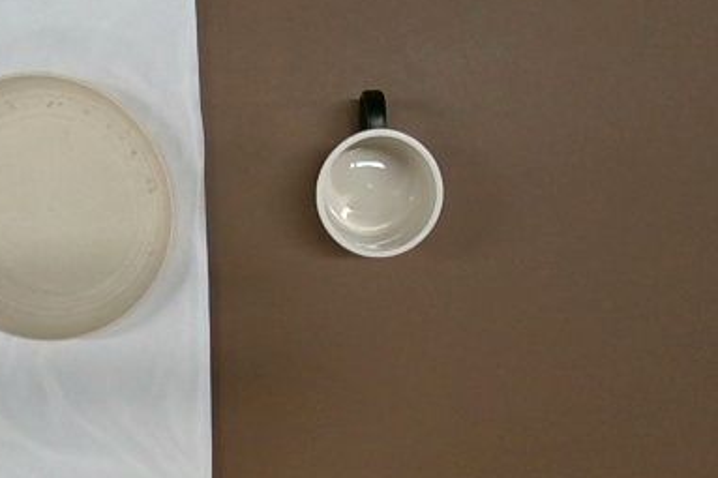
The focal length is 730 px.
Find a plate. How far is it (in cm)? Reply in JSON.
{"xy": [40, 194], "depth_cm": 62.5}
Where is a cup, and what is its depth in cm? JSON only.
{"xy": [381, 179], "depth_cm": 60.8}
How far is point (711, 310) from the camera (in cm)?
62.9
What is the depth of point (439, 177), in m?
0.557
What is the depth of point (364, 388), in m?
0.654
